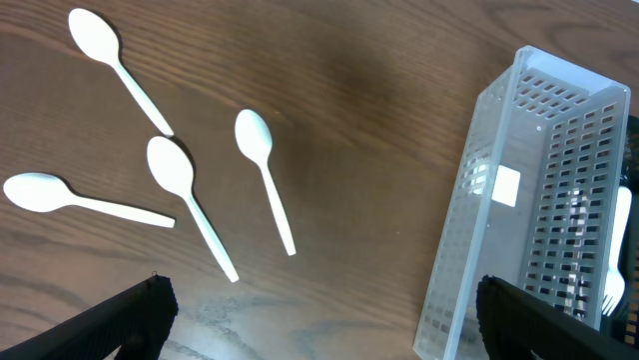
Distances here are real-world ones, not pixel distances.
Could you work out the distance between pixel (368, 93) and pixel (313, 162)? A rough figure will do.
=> Straight line: 11 cm.
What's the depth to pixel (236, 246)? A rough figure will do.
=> That's 34 cm.
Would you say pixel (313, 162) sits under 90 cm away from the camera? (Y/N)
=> Y.
